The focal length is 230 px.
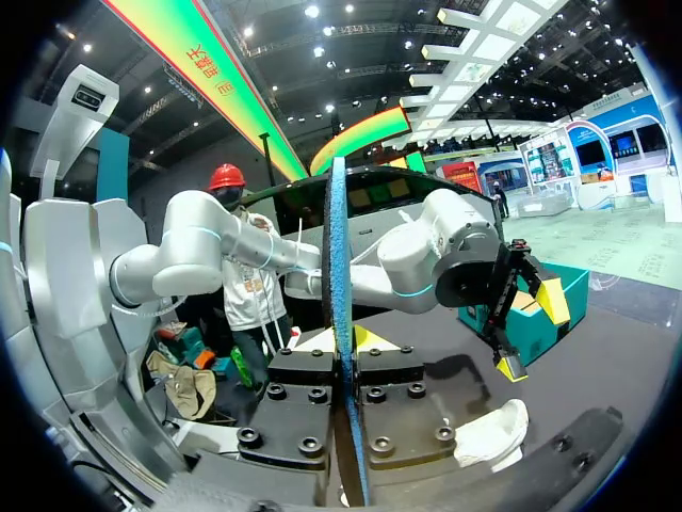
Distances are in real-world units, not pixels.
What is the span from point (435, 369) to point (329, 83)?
22.988 feet

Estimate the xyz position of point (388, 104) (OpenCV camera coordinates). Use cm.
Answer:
(140.6, -469.8, 636.4)

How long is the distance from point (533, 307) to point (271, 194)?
279.3cm

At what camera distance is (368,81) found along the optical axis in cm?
546.1

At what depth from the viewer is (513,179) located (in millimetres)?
5889

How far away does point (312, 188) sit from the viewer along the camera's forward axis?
8.942ft

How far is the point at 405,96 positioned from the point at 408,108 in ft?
1.909

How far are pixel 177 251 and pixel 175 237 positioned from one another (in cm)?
2.7

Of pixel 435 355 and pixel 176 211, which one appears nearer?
pixel 176 211

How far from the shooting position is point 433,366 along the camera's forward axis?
1.637 ft

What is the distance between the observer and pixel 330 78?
515.4 cm

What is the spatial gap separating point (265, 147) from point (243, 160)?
82.1 centimetres

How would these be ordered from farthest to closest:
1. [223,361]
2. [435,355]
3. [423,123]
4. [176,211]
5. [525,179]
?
[423,123]
[525,179]
[223,361]
[435,355]
[176,211]

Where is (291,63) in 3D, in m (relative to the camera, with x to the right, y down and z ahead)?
(-1.415, -4.726, 4.337)

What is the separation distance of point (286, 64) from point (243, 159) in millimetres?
3253

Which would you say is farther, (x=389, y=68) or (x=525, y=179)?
(x=525, y=179)

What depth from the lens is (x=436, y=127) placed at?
687.7cm

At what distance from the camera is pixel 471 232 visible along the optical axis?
0.292 metres

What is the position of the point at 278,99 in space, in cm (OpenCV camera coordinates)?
(-197.7, -428.4, 543.7)

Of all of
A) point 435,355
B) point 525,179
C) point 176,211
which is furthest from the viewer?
point 525,179

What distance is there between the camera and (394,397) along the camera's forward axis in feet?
0.213

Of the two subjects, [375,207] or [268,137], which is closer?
[375,207]

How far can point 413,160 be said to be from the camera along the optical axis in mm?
7029
